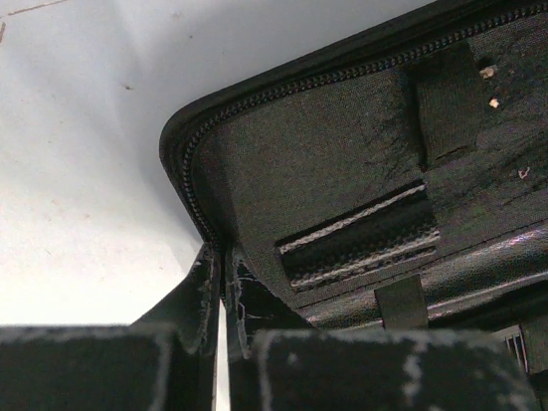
<question>The spot at pixel x=302, y=314 is how far from the spot at pixel x=181, y=74 in centimetres? Reply in plain English.</question>
<answer>They're about 10.2 centimeters apart.</answer>
<question>The spot at pixel x=370, y=40 is how far from the spot at pixel x=543, y=221 in centimetres? Reply in plain English.</question>
<answer>They're about 9.9 centimeters apart.</answer>
<question>The spot at pixel x=353, y=228 is how far from the spot at pixel x=297, y=46 in centimetres? Reply in plain English.</question>
<answer>They're about 6.5 centimeters apart.</answer>
